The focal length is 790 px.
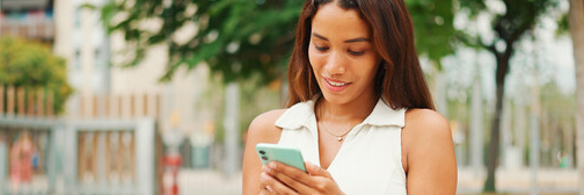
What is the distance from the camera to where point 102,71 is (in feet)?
43.7

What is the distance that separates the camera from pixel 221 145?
1943cm

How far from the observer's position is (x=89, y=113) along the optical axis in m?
13.1

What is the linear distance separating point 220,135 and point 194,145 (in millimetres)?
12251

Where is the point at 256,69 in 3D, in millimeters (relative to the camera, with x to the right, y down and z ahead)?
(-619, -499, 13871)

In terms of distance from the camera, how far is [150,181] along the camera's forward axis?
41.8ft

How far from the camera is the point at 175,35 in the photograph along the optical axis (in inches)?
511

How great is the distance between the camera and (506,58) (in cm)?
1472

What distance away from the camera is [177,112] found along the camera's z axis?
50.8 ft

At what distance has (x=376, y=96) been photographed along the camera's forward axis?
2038 millimetres

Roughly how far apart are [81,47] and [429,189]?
134 ft

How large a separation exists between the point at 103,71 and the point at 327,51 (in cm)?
1191

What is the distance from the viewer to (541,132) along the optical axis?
1413cm

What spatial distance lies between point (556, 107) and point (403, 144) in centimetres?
1293

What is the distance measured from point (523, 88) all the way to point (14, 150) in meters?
8.75

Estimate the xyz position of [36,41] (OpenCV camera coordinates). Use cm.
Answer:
(-1299, -286, 4059)

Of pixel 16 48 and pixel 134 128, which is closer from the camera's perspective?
pixel 134 128

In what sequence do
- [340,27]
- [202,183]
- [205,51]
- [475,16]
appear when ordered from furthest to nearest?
[202,183], [475,16], [205,51], [340,27]

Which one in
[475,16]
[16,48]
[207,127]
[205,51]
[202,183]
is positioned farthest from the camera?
[16,48]

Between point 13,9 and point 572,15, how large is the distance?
40.6 meters

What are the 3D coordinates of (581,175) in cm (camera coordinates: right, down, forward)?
(214, 58, 578)

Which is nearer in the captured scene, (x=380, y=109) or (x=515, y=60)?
(x=380, y=109)

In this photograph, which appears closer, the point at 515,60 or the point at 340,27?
the point at 340,27
